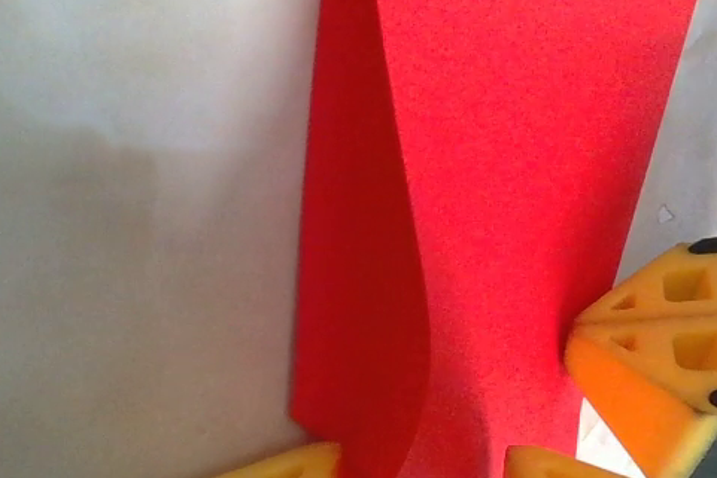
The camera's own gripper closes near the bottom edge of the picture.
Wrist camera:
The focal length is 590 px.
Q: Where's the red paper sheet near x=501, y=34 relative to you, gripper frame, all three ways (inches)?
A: right by 0.5 inches / up by 2.5 inches / forward by 1.4 inches
